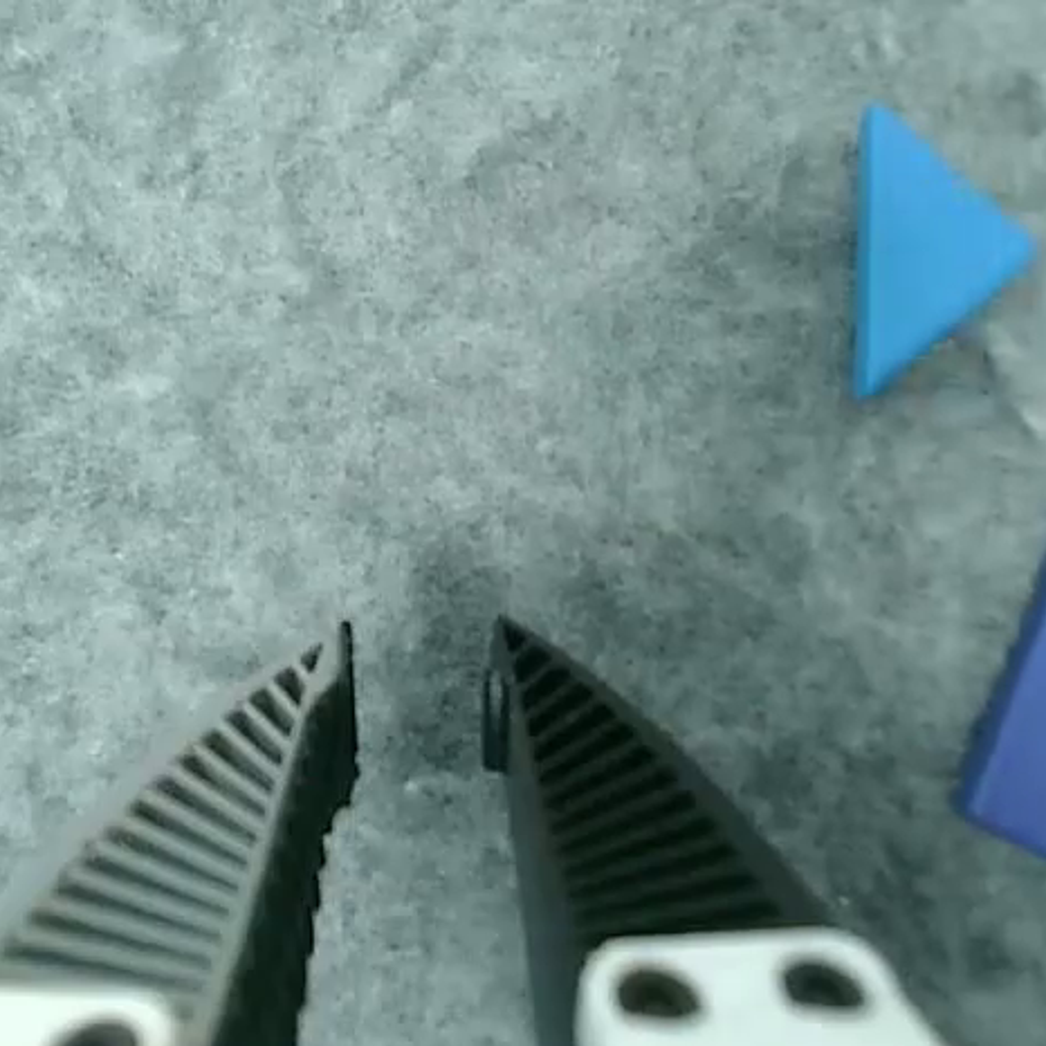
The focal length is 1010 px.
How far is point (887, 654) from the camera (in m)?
0.147
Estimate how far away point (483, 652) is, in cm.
15.2
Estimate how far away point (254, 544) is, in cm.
15.8
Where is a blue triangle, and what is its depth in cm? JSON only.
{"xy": [939, 248], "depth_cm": 15.1}
